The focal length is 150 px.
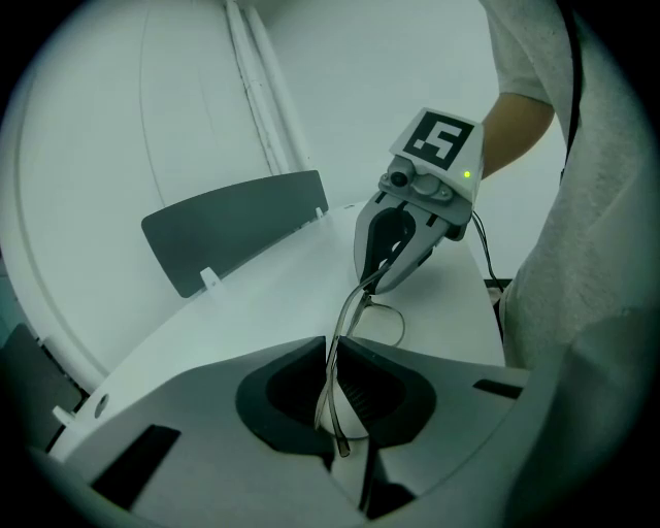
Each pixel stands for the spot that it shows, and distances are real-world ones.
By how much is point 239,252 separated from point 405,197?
494 millimetres

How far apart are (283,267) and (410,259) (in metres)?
0.30

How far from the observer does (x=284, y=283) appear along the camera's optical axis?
29.8 cm

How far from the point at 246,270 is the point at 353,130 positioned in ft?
3.00

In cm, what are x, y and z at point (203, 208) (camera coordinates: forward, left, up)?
(36.0, 36.2, 15.5)

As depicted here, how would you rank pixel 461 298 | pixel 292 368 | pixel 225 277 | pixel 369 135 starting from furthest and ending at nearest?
pixel 369 135 → pixel 225 277 → pixel 461 298 → pixel 292 368

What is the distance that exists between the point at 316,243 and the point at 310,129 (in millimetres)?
776

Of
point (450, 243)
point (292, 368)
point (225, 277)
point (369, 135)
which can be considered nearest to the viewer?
point (292, 368)

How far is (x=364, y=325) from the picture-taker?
16.3cm

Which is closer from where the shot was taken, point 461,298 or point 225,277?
point 461,298

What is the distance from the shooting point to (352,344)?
0.298 feet

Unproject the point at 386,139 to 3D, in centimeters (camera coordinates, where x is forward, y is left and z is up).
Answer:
(73.1, -32.1, 71.1)

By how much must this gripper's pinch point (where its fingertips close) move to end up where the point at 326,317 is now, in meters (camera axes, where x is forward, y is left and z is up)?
(0.081, 0.013, -0.015)

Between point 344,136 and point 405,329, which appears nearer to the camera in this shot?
point 405,329

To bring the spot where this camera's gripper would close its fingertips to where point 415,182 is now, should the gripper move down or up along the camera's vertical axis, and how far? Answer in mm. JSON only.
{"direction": "up", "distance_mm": 135}

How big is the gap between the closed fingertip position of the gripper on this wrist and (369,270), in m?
0.08

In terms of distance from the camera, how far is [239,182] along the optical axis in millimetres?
569

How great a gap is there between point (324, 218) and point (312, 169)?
1.073 feet

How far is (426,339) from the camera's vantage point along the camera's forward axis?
0.12 m

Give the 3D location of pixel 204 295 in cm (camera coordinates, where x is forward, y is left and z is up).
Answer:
(35.8, 34.8, -9.0)

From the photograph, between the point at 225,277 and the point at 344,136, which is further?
the point at 344,136

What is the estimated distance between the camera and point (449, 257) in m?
0.22

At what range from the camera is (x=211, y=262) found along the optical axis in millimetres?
392

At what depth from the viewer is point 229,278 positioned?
0.41m

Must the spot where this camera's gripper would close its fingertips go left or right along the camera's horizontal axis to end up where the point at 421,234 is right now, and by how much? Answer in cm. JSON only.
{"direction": "right", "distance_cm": 8.2}

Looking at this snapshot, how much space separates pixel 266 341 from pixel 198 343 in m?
0.14

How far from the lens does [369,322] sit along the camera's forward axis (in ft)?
0.54
